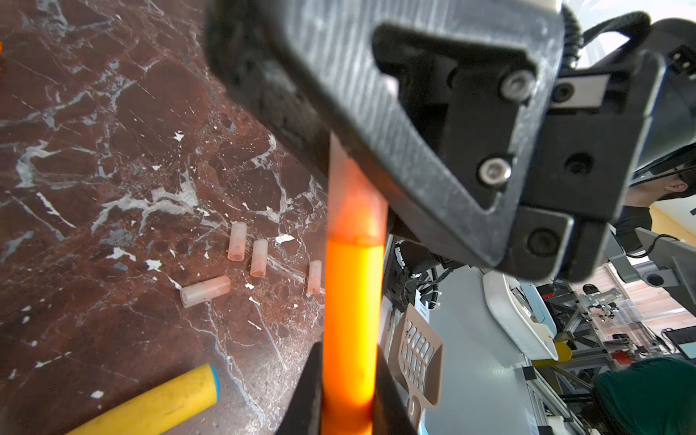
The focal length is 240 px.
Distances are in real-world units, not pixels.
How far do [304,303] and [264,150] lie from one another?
212mm

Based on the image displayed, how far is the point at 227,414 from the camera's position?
18.9 centimetres

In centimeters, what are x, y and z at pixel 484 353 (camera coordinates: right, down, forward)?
(29.5, 27.5, 52.2)

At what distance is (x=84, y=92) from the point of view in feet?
0.75

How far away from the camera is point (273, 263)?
10.99 inches

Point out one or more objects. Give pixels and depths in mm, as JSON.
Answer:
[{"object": "marble table", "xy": [94, 150], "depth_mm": 211}, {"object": "yellow toy shovel", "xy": [161, 402], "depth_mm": 147}, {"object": "pen cap", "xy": [353, 210], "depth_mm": 59}, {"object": "orange pen", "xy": [352, 320], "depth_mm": 63}]

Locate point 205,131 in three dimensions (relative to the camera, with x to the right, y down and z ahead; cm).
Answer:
(-17.4, -9.8, 30.1)

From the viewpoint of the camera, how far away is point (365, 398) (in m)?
0.07

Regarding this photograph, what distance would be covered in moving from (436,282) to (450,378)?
15.0cm

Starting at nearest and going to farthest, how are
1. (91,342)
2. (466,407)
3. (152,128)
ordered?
1. (91,342)
2. (152,128)
3. (466,407)

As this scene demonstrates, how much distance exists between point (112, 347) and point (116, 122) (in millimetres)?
192

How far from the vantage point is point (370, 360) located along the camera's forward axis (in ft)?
0.22

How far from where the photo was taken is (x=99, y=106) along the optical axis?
0.754 ft

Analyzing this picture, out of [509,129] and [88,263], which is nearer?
[509,129]

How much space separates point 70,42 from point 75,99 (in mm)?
72

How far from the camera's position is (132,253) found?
19.5cm

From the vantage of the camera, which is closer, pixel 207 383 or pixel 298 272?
pixel 207 383

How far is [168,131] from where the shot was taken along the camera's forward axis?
0.27 m
